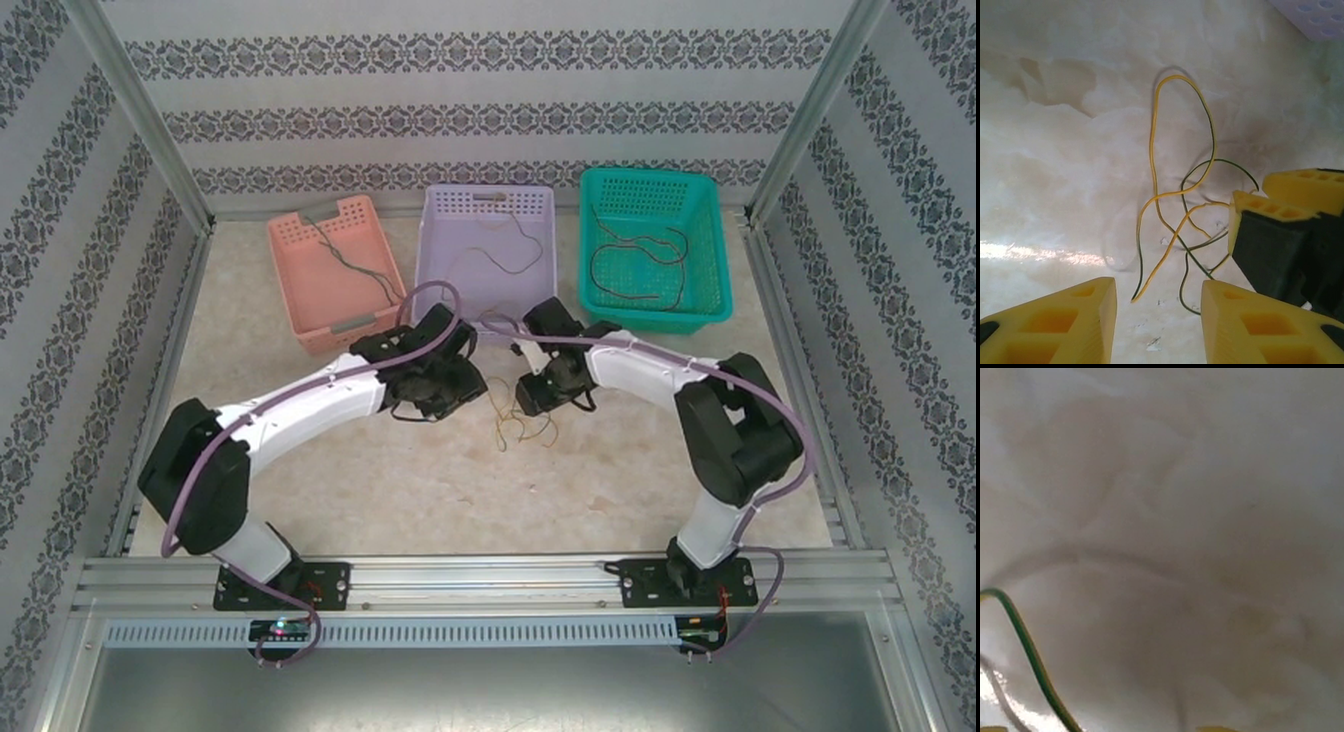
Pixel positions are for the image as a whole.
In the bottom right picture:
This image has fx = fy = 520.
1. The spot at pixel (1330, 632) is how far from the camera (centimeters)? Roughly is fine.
11 centimeters or so.
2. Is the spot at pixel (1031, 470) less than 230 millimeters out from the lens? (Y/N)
Y
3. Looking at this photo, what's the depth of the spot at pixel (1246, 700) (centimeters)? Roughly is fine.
The camera is 11 centimeters from the spot at pixel (1246, 700).
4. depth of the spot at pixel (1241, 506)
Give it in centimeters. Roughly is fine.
11 centimeters, roughly.
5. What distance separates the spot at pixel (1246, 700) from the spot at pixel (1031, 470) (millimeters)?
Close to 66 millimeters.
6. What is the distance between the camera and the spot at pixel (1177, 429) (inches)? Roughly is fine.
4 inches.
